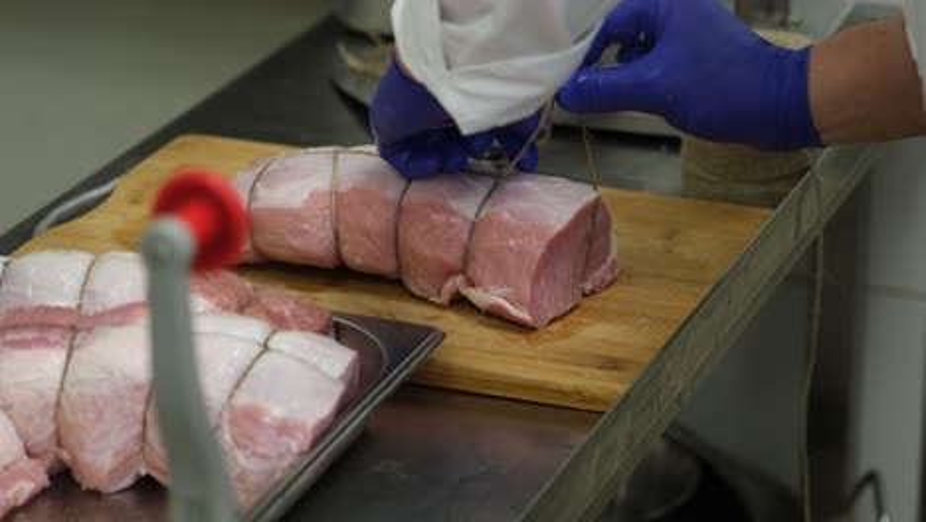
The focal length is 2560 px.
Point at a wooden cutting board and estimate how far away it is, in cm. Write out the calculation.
Pixel: (473, 337)
Edge pixels: (22, 248), (687, 313)
Apparent size = √((687 - 22)² + (313 - 248)²) = 668 px
Physical size ≈ 47.1 cm
Depth = focal length × physical size / apparent size = 2560 × 47.1 / 668 = 180.5 cm
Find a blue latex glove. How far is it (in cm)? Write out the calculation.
Pixel: (434, 131)
Edge pixels: (370, 113), (537, 159)
Apparent size = √((537 - 370)² + (159 - 113)²) = 173 px
Physical size ≈ 12.1 cm
Depth = focal length × physical size / apparent size = 2560 × 12.1 / 173 = 179.1 cm
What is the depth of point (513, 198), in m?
1.802
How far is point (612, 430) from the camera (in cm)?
165.4
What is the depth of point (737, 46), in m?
1.807
